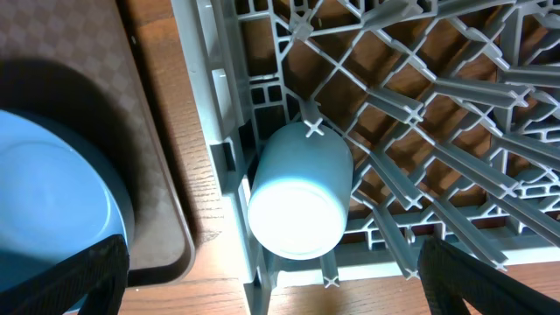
Is my end effector aligned on the light-blue cup at [302, 184] inside 0.03 metres?
(A) Yes (B) No
A
